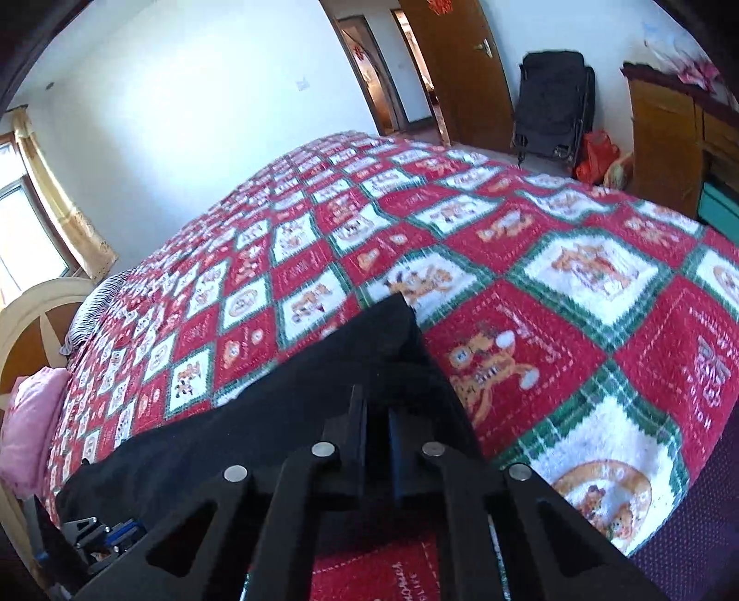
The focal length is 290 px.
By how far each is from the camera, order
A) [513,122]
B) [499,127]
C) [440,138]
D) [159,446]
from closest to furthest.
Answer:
1. [159,446]
2. [513,122]
3. [499,127]
4. [440,138]

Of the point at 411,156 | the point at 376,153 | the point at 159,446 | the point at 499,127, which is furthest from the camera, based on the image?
the point at 499,127

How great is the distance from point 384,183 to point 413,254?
0.281 meters

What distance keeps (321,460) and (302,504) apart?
18 mm

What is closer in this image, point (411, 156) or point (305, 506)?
point (305, 506)

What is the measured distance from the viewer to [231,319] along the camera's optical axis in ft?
1.165

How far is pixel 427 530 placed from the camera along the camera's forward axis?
90 mm

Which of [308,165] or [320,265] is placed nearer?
[320,265]

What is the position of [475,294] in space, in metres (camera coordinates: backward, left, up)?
(-0.177, -0.067, 0.015)

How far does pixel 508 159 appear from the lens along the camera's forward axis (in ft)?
5.929

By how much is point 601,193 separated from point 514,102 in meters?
2.052

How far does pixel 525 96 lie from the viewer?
1249 millimetres

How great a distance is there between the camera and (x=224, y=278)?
462 mm

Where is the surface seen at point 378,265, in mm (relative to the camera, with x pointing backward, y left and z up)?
(-272, -7, 50)

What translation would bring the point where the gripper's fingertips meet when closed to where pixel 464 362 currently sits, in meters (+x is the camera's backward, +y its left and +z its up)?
(-0.014, -0.048, 0.013)

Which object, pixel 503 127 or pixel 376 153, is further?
pixel 503 127

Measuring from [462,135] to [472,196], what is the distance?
8.668 ft

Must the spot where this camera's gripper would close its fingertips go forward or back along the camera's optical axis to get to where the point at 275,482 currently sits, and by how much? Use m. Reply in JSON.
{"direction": "back", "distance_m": 0.062}

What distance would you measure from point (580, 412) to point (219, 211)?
1248 millimetres

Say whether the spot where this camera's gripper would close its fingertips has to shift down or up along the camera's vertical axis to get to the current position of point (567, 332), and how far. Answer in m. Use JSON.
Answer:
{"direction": "up", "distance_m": 0.030}

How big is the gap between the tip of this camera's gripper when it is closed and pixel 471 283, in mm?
107

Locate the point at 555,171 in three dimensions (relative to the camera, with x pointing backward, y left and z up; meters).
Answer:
(-1.353, -1.168, 0.928)

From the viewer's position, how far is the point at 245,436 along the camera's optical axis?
0.181 meters

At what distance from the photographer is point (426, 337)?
0.175 meters

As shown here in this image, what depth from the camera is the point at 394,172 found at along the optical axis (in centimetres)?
49.5

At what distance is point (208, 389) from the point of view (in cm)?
27.5

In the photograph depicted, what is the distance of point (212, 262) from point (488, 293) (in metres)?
0.564
